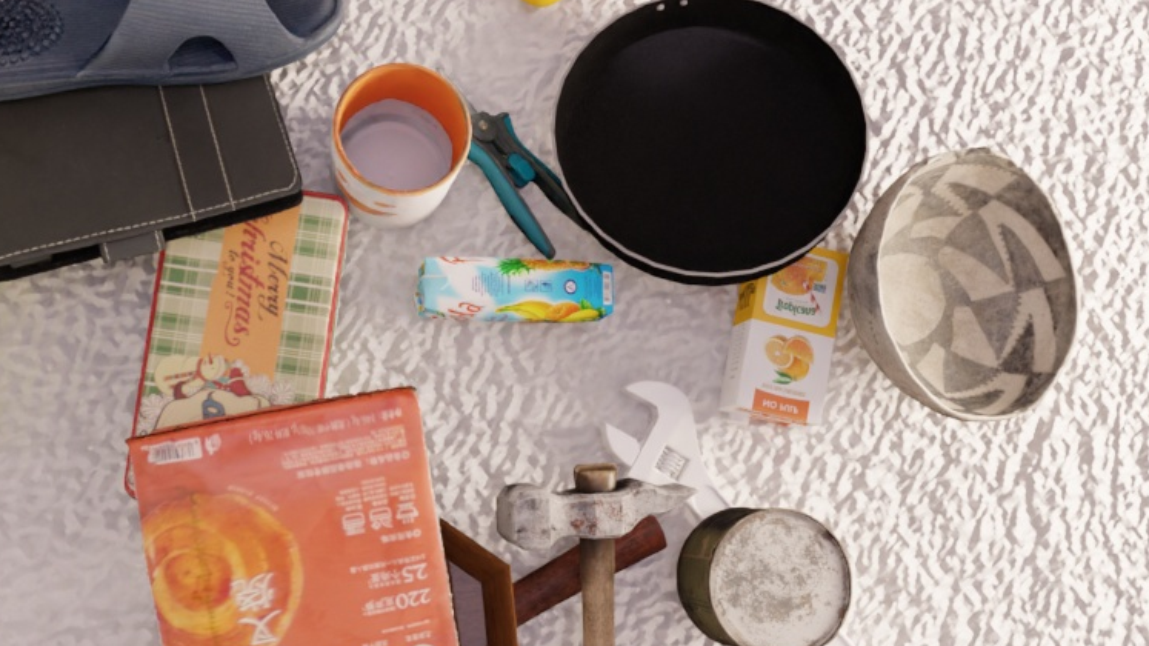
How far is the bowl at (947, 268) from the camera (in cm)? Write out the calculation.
Edges: (968, 149), (968, 421)
Real size across the line of sight ≈ 18.0 cm
Size in the image = 421 − 149 = 272 px
Focal length ≈ 1410 px
Depth = focal length × real size / size in the image = 1410 × 18.0 / 272 = 93.3 cm
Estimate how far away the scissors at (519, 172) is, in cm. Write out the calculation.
Edges: (492, 114), (584, 231)
Real size across the line of sight ≈ 9.9 cm
Size in the image = √((584 − 492)² + (231 − 114)²) = 149 px
Depth = focal length × real size / size in the image = 1410 × 9.9 / 149 = 93.7 cm
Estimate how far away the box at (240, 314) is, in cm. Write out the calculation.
Edges: (306, 192), (306, 402)
Real size across the line of sight ≈ 13.0 cm
Size in the image = 402 − 192 = 210 px
Depth = focal length × real size / size in the image = 1410 × 13.0 / 210 = 87.3 cm
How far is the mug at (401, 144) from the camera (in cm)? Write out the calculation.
Edges: (400, 62), (400, 227)
Real size across the line of sight ≈ 10.3 cm
Size in the image = 227 − 62 = 165 px
Depth = focal length × real size / size in the image = 1410 × 10.3 / 165 = 88.0 cm
